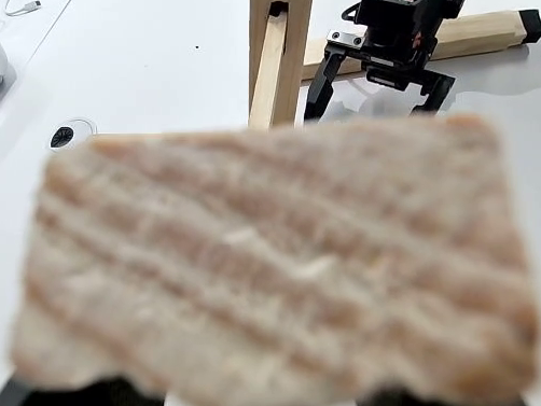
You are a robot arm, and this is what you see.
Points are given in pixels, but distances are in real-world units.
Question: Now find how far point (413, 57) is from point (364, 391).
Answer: Close to 27.4cm.

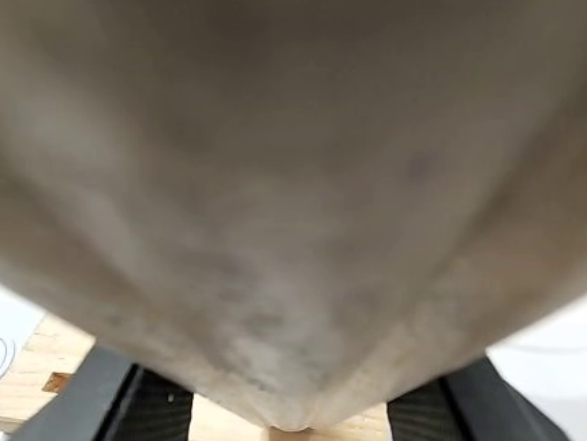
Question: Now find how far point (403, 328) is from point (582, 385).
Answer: Close to 22.5cm.

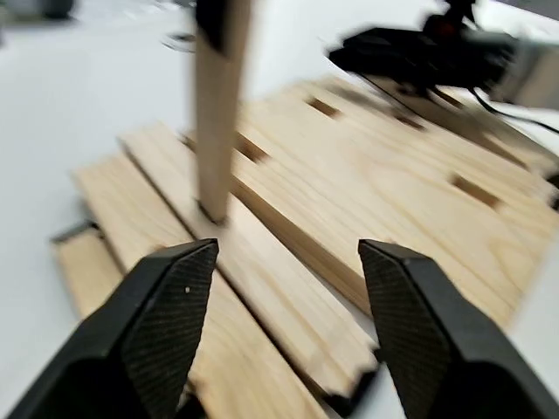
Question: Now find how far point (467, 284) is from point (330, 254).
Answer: Close to 7.2cm.

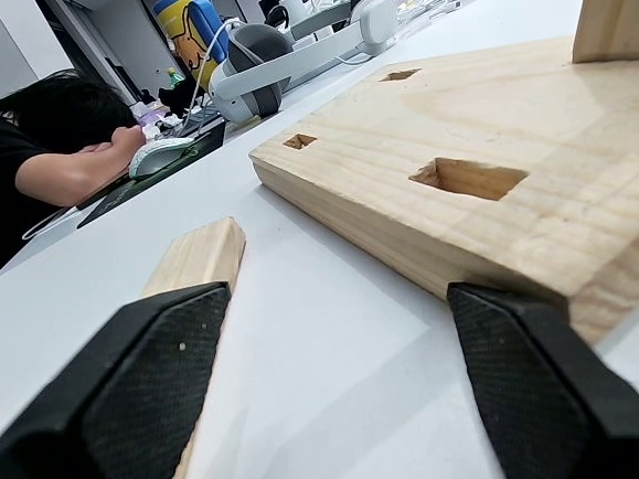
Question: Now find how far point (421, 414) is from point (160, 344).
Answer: Close to 6.0cm.

